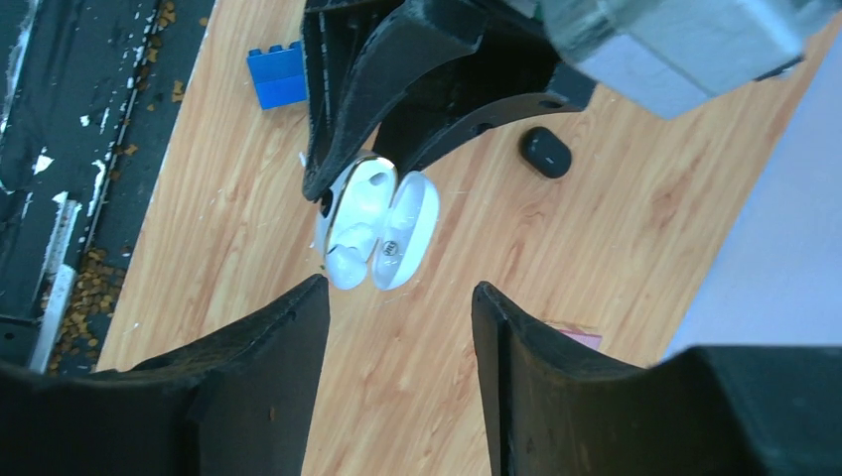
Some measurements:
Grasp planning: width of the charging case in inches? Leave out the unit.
1.9

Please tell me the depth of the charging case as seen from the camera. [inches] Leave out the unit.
7.2

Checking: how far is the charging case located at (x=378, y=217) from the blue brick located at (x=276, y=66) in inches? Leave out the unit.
8.0

